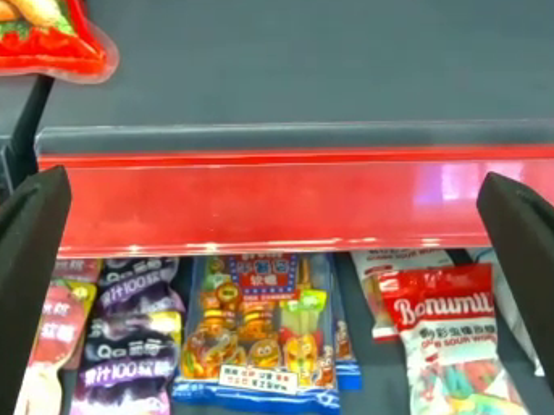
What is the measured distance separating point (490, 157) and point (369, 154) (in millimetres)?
39

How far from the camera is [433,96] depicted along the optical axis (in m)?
0.192

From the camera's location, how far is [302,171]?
175mm

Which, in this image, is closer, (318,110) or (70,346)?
(318,110)

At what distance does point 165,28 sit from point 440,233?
137mm

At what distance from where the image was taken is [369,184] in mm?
178

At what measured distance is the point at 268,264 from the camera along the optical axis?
509mm

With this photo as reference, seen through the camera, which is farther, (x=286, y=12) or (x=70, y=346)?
(x=70, y=346)

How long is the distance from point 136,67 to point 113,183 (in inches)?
2.12

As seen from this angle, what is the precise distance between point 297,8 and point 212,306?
1.003 feet

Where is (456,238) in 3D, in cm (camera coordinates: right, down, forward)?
(6.1, 1.1, 18.7)

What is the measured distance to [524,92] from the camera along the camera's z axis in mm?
196

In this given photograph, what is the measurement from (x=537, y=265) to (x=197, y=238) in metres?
0.108

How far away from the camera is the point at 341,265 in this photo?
54.5cm

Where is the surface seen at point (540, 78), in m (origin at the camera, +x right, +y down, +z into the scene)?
(0.096, -0.047, 0.203)

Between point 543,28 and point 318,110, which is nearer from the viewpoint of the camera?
point 318,110

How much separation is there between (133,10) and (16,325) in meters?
0.180

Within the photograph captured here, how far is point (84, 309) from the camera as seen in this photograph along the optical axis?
486 millimetres

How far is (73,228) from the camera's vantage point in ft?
0.585

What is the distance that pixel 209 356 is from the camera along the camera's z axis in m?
0.448

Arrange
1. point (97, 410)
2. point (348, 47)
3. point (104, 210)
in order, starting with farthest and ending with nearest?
point (97, 410)
point (348, 47)
point (104, 210)

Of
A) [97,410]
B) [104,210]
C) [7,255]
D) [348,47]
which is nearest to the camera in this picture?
[7,255]

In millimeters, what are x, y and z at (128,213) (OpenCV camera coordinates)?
(-50, 2, 177)
